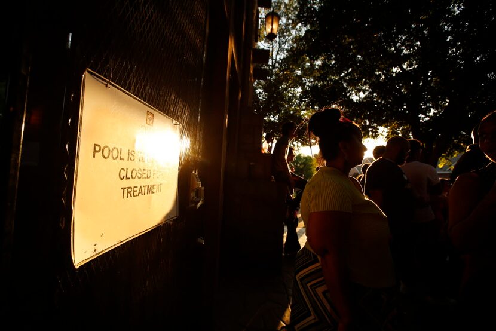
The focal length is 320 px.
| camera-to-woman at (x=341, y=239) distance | 1.24m |
